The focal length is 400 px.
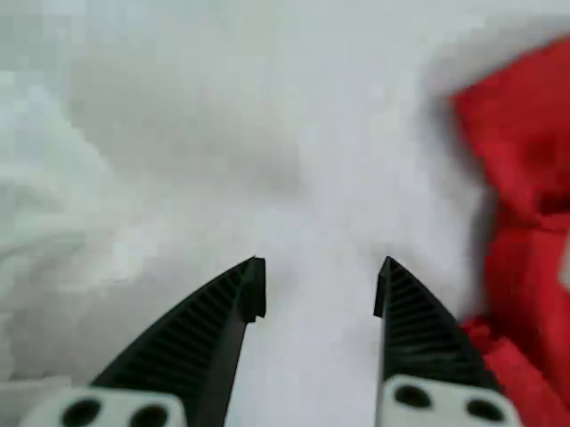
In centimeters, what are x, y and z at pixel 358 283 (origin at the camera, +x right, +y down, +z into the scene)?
(3.1, 2.9, 16.9)

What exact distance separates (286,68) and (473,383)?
11.6 cm

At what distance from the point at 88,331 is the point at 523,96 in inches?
7.87

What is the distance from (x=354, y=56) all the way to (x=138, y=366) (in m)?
0.121

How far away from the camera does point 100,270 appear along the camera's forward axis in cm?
17.2

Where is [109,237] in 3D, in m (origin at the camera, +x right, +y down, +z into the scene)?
(-0.073, 0.010, 0.169)

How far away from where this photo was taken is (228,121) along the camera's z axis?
153mm

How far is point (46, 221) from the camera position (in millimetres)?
165

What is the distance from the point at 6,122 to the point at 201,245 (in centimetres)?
8.6

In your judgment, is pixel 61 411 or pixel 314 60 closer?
pixel 61 411

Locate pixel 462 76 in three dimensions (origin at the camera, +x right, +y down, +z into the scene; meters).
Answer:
(0.064, -0.049, 0.146)

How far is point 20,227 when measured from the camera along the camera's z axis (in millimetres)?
164

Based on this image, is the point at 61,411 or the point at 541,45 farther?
the point at 541,45

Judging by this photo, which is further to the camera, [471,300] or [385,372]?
[471,300]

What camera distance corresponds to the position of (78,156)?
158 mm

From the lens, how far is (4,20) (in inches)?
5.63

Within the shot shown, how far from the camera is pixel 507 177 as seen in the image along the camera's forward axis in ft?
0.493

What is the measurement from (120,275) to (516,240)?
0.161 m

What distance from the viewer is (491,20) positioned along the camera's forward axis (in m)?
0.140

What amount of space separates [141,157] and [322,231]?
7.8 cm

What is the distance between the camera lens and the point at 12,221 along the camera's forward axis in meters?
0.162
